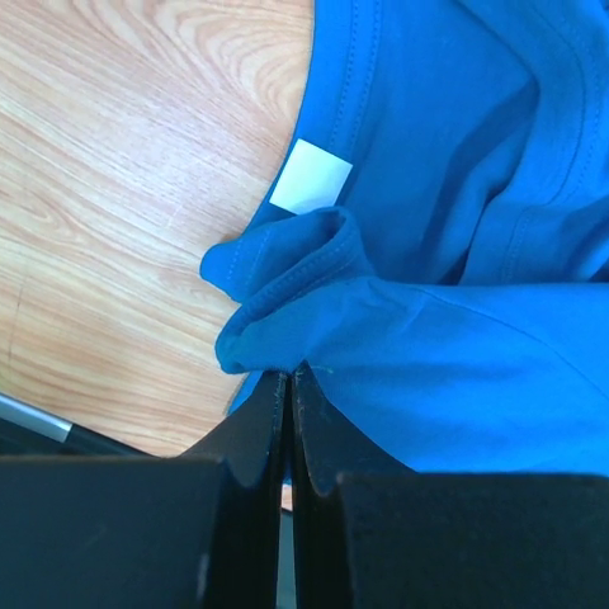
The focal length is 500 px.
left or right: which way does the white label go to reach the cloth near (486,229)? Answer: Right.
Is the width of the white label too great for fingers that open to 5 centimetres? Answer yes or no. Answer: No.
